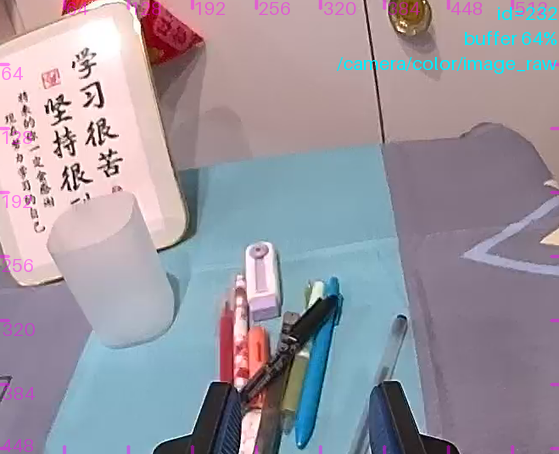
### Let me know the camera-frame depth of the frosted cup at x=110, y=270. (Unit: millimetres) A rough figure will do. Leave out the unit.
344

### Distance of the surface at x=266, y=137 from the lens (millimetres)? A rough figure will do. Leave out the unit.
788

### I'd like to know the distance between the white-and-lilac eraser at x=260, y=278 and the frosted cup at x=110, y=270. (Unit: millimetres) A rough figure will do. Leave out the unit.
114

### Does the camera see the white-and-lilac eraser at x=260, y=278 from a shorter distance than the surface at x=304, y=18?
yes

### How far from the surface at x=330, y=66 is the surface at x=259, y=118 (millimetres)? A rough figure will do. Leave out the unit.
135

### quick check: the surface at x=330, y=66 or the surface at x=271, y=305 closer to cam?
surface at x=271, y=305

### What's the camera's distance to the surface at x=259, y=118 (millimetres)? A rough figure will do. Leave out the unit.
772

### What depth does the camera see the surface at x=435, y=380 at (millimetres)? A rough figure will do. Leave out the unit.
299

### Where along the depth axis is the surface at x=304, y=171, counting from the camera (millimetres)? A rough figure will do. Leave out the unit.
549

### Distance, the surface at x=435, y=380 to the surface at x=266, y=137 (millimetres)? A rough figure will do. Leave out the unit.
553

